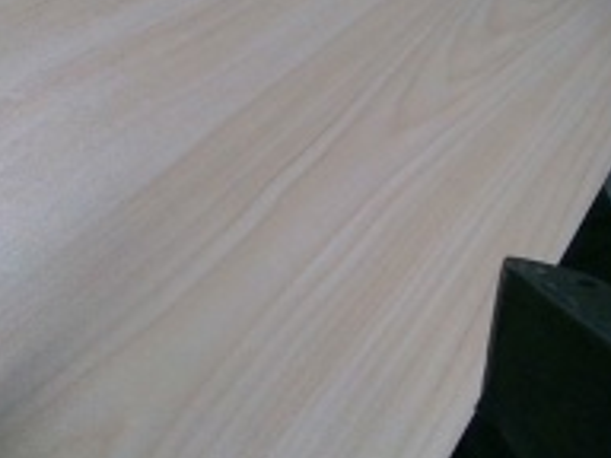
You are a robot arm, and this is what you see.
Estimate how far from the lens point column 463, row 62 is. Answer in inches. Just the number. 10.9
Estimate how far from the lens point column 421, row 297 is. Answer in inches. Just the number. 8.4
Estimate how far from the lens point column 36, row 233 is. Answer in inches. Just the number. 6.0
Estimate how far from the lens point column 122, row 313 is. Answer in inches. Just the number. 6.2
